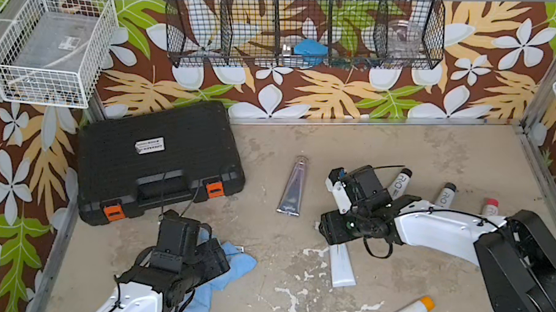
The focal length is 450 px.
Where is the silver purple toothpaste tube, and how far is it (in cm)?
(289, 204), 105.7 cm
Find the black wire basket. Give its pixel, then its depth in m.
(264, 17), 1.004 m
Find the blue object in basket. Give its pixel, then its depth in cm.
(314, 51), 96.7 cm
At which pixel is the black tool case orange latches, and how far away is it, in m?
(143, 160), 1.070 m
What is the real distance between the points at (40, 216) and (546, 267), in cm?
97.7
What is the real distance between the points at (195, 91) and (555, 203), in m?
0.966
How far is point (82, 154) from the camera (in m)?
1.084
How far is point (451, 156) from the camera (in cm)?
116.6
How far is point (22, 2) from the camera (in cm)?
87.4
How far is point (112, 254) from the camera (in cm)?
98.1
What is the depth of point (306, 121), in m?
1.276
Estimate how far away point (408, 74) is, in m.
1.155
